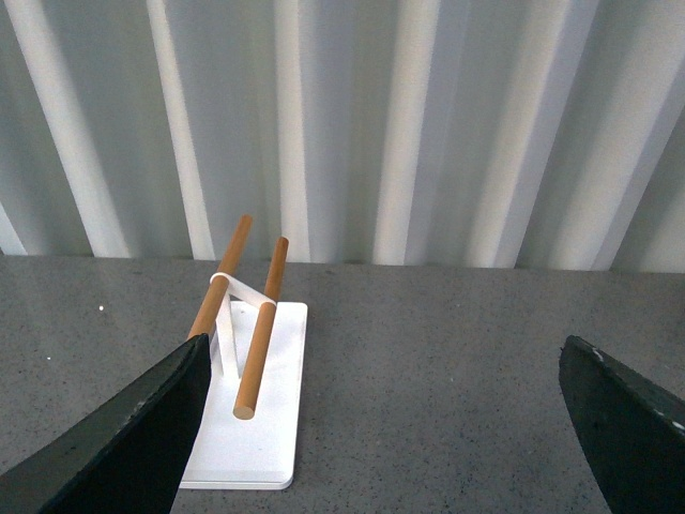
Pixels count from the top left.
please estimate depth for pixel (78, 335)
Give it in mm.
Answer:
Looks like 520 millimetres.
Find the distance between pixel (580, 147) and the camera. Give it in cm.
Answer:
It's about 60.4 centimetres away.
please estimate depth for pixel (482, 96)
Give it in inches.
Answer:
It's 22.4 inches away.
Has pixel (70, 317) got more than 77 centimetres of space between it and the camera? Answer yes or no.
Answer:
No
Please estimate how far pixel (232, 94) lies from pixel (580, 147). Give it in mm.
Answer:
Estimated: 492 millimetres.
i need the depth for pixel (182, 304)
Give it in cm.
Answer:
Roughly 58.1 centimetres from the viewpoint.
